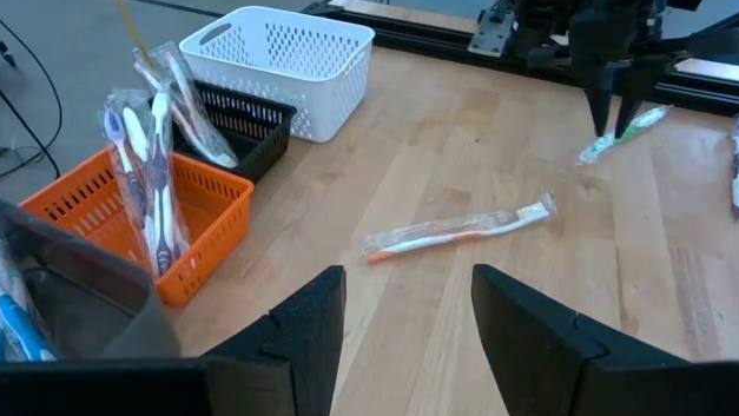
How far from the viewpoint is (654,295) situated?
316 mm

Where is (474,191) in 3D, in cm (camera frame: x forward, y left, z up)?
(39.7, -10.9, 1.7)

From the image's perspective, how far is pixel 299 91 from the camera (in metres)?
0.387

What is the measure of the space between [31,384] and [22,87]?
112.54 inches

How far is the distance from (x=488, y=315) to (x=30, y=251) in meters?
0.361

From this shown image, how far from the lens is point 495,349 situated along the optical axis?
8.9 centimetres

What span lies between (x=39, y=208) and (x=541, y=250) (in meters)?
0.426

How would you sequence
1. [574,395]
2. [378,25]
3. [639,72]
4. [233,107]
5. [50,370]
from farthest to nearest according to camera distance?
[378,25] → [233,107] → [639,72] → [574,395] → [50,370]

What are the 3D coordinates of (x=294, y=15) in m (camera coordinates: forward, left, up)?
(0.494, 0.098, 0.249)

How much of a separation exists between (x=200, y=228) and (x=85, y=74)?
2.501 metres

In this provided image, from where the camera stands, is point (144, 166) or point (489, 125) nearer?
point (144, 166)

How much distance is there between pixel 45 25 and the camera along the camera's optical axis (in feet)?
8.613

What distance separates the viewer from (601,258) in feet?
1.122

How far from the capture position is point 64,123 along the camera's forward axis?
1882mm

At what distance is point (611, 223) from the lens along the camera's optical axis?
0.372 m

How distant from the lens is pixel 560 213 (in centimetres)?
37.9

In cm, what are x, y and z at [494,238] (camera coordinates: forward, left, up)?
(35.5, -11.6, -2.9)

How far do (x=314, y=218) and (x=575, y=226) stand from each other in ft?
0.830

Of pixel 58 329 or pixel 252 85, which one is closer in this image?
pixel 58 329

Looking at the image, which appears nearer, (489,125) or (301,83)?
(301,83)

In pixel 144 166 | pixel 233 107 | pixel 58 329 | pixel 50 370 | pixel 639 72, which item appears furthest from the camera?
pixel 233 107

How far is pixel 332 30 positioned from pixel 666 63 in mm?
359

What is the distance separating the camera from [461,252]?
0.342m
